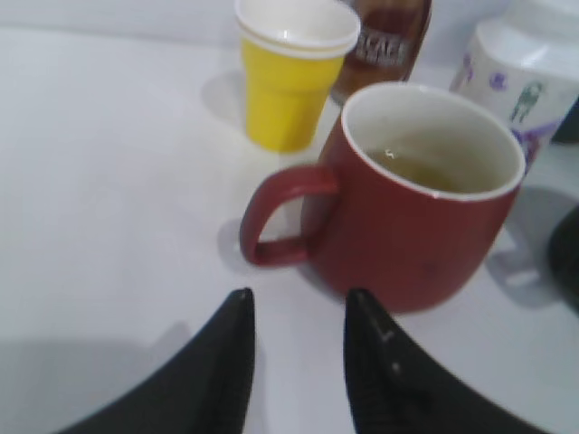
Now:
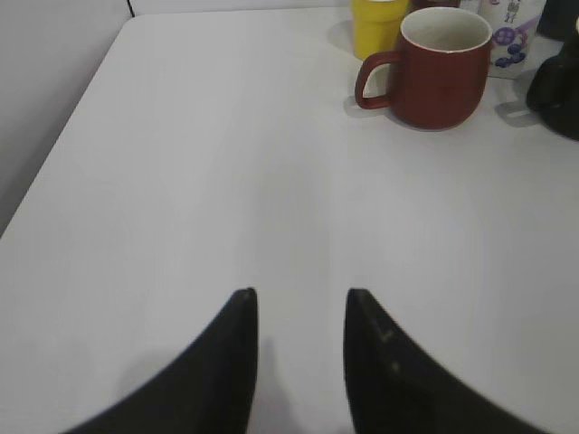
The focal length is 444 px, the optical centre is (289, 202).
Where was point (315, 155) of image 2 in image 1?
hidden
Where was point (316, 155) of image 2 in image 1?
hidden
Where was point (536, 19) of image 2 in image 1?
[555, 124]
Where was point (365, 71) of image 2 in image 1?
[264, 203]
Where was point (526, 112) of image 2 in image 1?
[536, 276]
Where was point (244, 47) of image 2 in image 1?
[44, 97]
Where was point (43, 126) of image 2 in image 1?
out of view
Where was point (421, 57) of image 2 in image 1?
[390, 202]
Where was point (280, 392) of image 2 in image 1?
out of view
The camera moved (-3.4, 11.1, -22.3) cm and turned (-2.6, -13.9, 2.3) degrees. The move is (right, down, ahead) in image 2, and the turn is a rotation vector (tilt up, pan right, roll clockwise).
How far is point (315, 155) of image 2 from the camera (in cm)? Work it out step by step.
Same point in image 1: hidden, so can't triangulate
Depth ≈ 41.3 cm
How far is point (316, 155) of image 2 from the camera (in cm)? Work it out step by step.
Same point in image 1: hidden, so can't triangulate
Depth ≈ 41.2 cm
